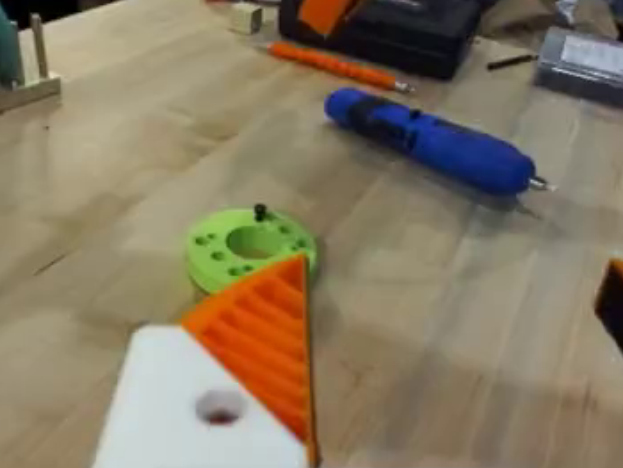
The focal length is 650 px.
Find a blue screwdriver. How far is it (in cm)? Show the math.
Location: (449, 148)
Endpoints: (326, 99), (553, 190)
Size in pixels = √((553 - 326)² + (190 - 99)²) = 245 px
Physical size ≈ 22.4 cm
Distance from the camera = focal length × physical size / size in pixels = 650 × 22.4 / 245 = 59.4 cm
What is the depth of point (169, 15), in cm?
84.2
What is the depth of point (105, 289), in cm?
41.1
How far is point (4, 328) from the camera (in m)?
0.37
